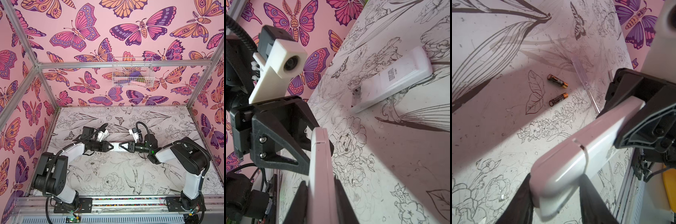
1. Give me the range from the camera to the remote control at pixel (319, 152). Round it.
11 cm
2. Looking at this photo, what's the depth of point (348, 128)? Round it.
28 cm
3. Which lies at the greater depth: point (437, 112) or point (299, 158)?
point (437, 112)
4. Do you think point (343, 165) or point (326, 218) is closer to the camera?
point (326, 218)
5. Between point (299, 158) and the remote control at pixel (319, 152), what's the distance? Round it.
4 cm
